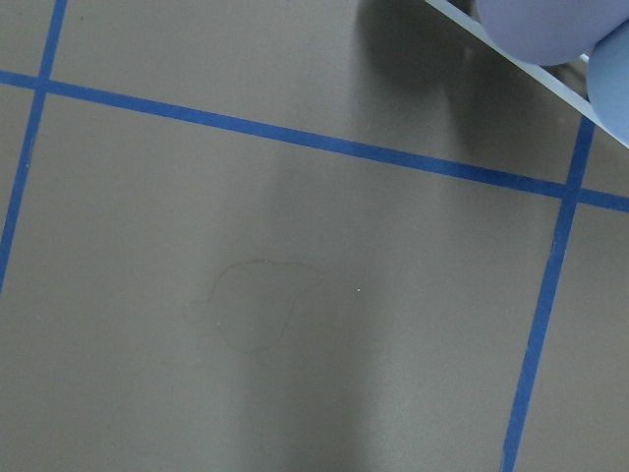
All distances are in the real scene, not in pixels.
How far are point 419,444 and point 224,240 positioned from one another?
0.654ft

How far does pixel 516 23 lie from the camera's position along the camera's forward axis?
231mm

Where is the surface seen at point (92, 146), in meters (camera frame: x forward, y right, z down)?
(0.349, -0.171, -0.068)

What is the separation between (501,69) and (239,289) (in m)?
0.241

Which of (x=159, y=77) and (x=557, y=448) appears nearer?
(x=557, y=448)

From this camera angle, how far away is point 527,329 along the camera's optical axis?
0.307 metres

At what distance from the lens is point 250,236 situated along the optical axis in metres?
0.332

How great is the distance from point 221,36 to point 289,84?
6.4 cm

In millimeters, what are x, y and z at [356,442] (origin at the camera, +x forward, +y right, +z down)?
(320, 29, 146)

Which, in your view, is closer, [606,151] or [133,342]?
[606,151]

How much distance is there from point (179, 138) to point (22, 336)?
19.8 cm

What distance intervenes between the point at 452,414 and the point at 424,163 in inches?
6.87

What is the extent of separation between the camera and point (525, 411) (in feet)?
1.004

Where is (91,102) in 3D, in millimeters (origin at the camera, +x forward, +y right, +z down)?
(350, -172, -102)

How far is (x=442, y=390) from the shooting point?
1.027 ft

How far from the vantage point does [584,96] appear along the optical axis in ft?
0.994

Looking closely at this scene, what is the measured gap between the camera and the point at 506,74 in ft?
1.023

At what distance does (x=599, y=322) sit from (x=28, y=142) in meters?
0.439

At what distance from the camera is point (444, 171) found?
0.316 metres

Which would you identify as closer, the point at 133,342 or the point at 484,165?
the point at 484,165

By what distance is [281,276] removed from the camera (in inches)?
12.94
